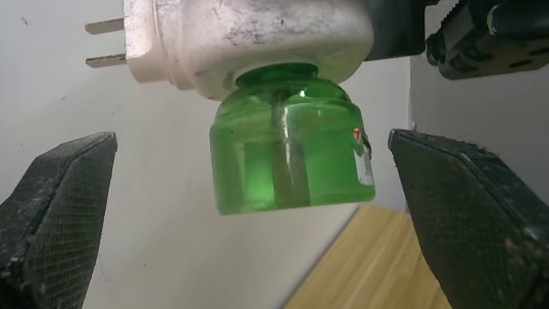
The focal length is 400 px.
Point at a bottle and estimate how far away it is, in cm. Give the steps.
Pixel: (293, 138)
Opposite edges: (210, 144), (363, 130)
Size in the image = sqrt((363 - 210)^2 + (144 - 130)^2) = 154 px
True size ≈ 4.0 cm
Depth = focal length * true size / size in the image = 400 * 4.0 / 154 = 10.4 cm
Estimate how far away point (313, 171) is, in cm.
9.8
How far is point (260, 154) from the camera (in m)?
0.10
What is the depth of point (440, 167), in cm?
8.0
